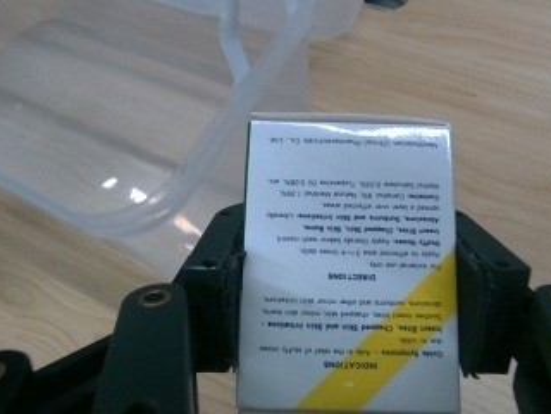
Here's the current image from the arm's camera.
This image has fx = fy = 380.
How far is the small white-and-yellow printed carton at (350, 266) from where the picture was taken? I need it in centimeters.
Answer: The depth is 8 cm.
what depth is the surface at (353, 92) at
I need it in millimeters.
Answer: Estimated at 302 mm.
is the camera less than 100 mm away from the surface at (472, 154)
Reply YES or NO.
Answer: NO
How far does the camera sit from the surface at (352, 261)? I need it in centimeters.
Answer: The camera is 8 cm from the surface at (352, 261).
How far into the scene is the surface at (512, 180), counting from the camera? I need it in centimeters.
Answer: 25 cm or so.
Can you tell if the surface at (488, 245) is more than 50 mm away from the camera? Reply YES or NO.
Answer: YES
